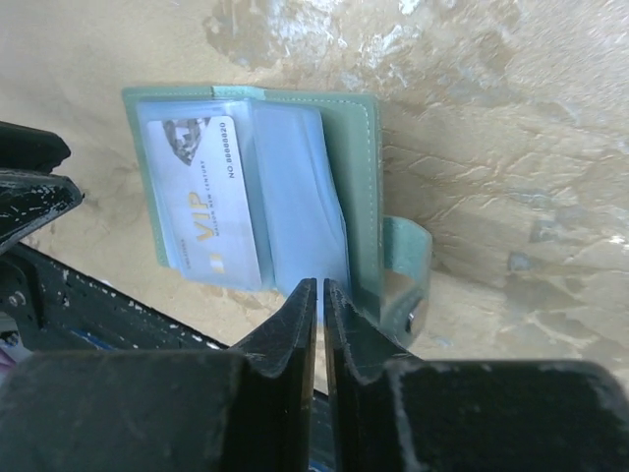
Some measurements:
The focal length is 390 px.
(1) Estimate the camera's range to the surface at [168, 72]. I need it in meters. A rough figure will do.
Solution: 0.19 m
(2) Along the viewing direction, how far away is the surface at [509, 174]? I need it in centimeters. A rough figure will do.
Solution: 14 cm
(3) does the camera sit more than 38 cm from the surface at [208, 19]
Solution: no
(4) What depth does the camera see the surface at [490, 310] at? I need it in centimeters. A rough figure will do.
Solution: 17 cm
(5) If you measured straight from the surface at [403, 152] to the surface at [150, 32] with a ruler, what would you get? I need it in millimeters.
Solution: 134 mm
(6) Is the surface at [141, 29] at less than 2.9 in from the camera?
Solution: no
